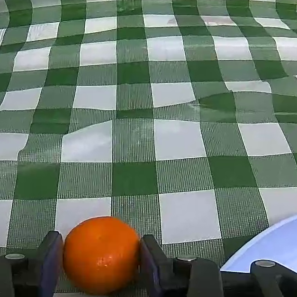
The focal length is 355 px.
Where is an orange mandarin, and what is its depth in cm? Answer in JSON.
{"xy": [101, 254], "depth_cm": 13.5}
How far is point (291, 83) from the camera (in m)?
0.256
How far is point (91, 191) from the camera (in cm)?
21.3
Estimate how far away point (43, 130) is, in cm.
24.8
